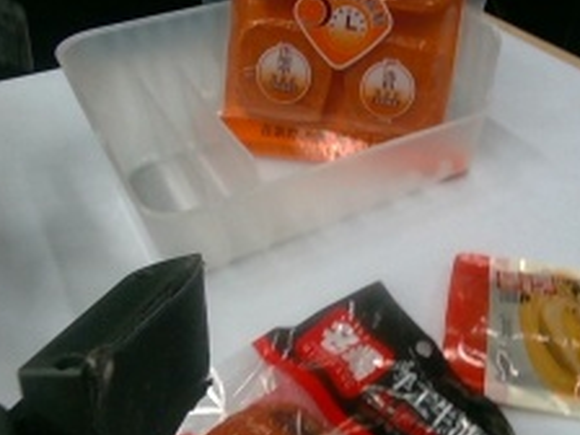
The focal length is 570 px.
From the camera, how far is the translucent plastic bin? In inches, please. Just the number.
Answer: 14.5
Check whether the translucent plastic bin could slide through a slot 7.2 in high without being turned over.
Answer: Yes
